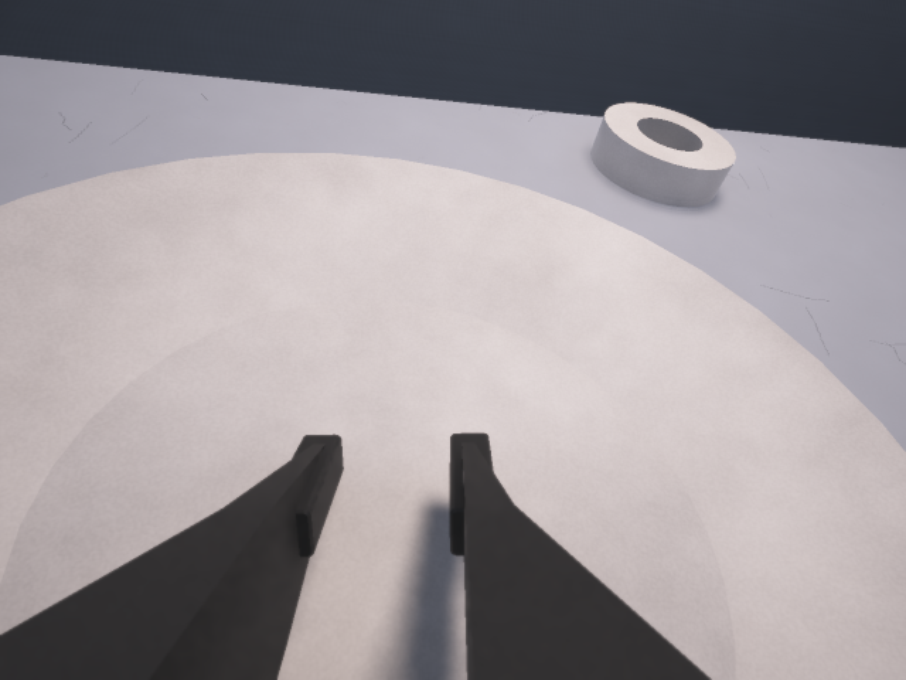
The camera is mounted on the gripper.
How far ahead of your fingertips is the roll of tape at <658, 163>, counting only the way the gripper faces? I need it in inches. 5.9 in
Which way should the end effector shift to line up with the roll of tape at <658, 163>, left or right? right
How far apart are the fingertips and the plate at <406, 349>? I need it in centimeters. 4.2 cm
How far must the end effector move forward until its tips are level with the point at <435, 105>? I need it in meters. 0.197 m
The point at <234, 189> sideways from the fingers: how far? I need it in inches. left 2.1 in
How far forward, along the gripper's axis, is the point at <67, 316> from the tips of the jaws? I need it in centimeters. 2.0 cm
